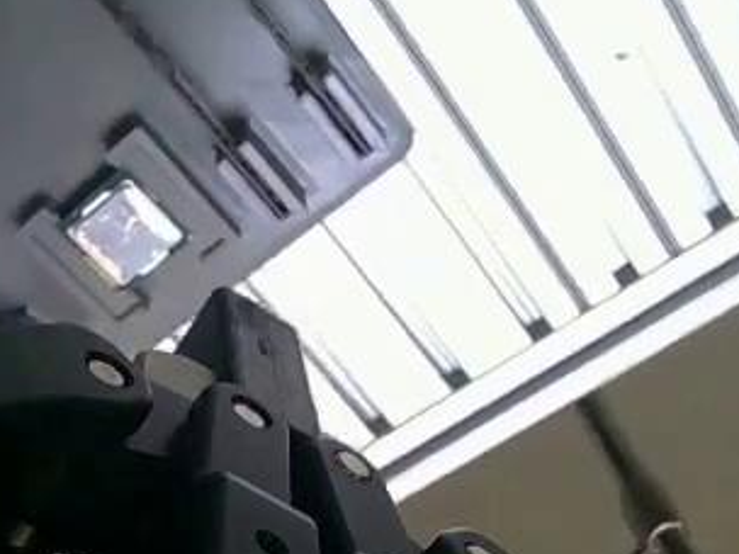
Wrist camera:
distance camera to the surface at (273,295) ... 0.390 m
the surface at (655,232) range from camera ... 0.402 m
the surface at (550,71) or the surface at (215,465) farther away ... the surface at (550,71)
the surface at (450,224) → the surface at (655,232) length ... 0.081 m
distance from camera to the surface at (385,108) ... 0.356 m
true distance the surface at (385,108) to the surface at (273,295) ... 0.087 m
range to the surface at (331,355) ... 0.408 m
